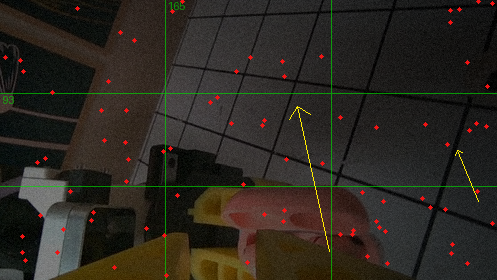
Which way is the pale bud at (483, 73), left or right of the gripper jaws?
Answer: right
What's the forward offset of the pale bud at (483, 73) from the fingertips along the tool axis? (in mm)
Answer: 221
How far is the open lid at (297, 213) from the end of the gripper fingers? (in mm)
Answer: 55
